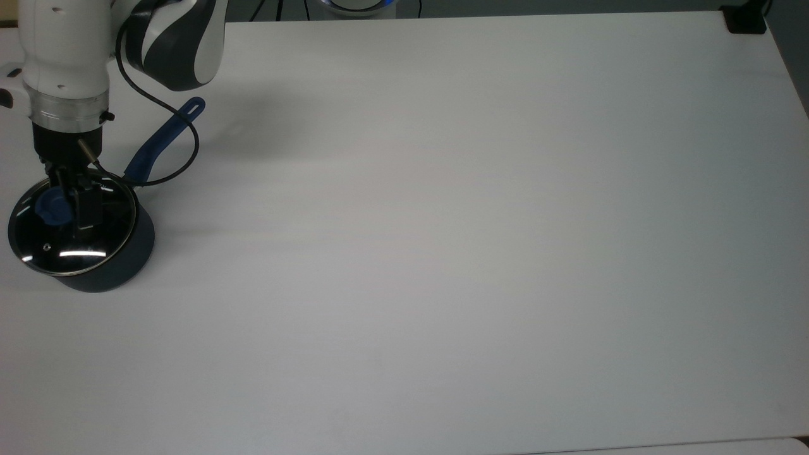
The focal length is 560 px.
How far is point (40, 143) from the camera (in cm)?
66.5
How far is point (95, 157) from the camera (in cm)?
70.4
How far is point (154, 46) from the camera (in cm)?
63.8
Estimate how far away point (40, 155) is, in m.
0.676
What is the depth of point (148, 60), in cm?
65.0
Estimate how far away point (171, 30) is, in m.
0.634
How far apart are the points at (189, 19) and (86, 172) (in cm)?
23.5
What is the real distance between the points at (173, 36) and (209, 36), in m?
0.040
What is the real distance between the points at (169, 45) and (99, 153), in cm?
17.8
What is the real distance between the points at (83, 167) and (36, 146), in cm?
5.3
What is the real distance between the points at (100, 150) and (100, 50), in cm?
14.9
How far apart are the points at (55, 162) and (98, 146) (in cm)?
5.1
